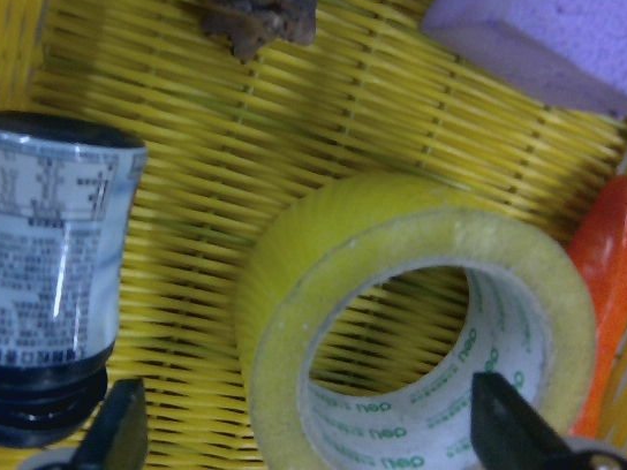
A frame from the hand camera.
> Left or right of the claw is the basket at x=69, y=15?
left
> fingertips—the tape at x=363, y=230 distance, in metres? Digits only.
0.051
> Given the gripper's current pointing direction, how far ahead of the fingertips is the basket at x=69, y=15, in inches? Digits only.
0.8
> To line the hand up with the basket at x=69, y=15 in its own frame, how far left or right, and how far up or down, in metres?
0.073 left / 0.112 up
